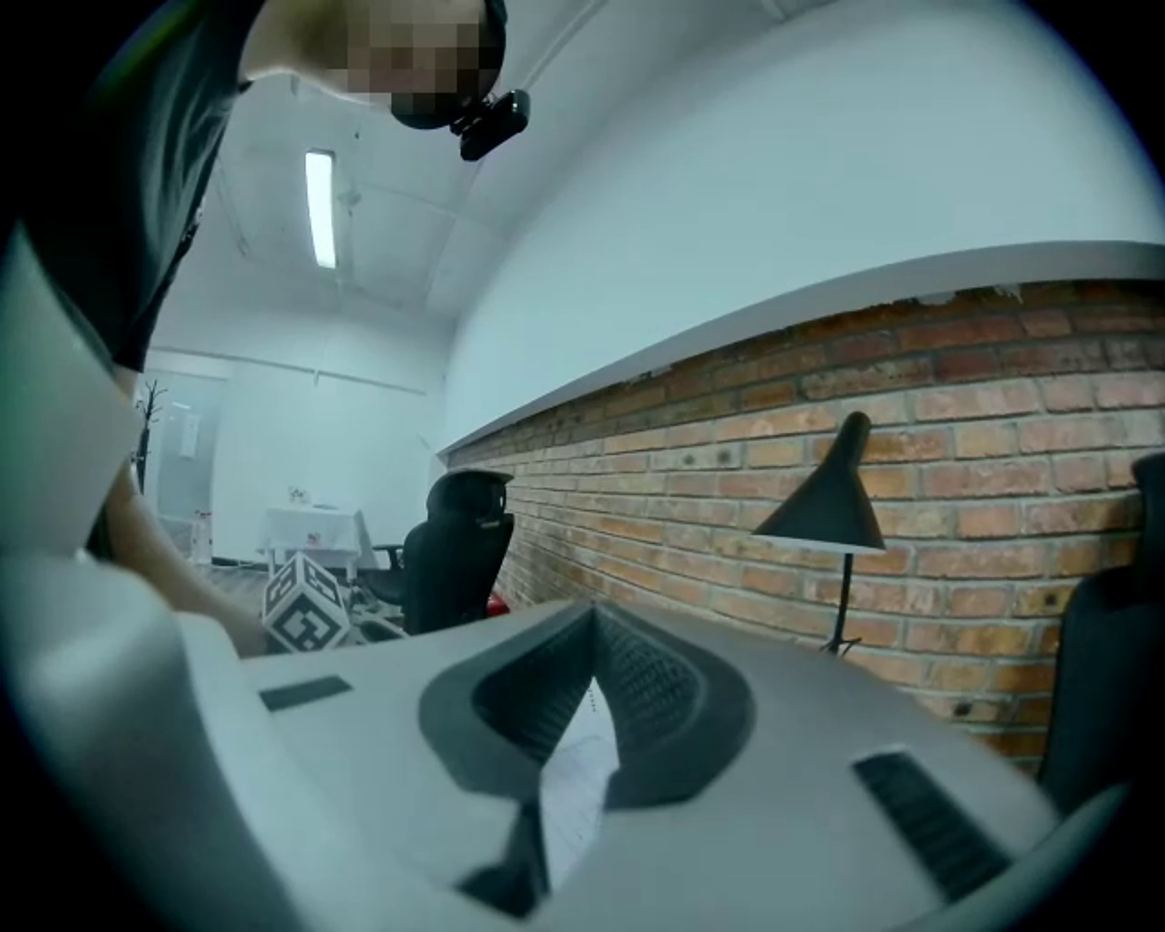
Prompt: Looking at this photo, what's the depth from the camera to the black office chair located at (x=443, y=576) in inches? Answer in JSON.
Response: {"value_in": 27.6}

